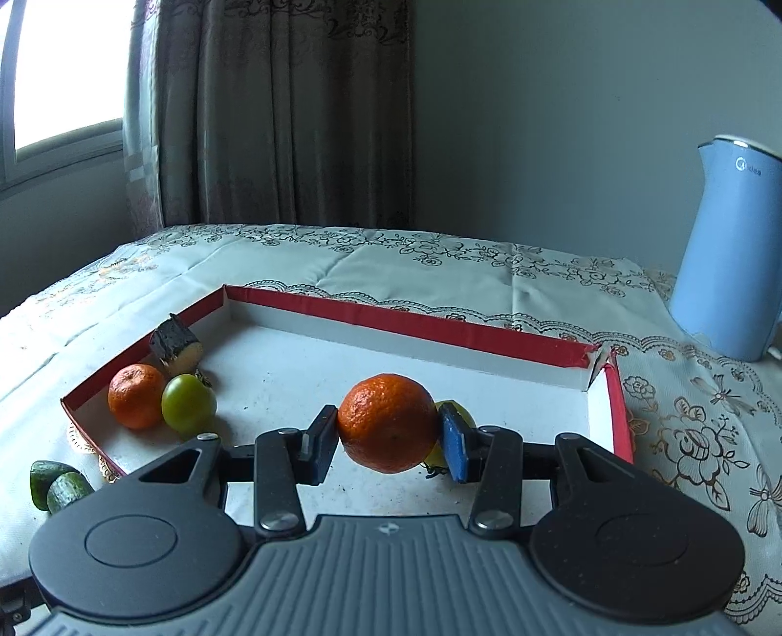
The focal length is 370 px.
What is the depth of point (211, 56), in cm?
56.3
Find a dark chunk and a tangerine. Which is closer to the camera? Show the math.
Dark chunk: pixel (176, 345), depth ≈ 22.3 cm
Tangerine: pixel (389, 423), depth ≈ 11.8 cm
Compare the depths: 11.8 < 22.3
Closer to the camera: tangerine
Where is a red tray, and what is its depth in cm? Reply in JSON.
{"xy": [406, 316], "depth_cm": 25.9}
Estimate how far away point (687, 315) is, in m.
0.309
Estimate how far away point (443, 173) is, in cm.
114.1
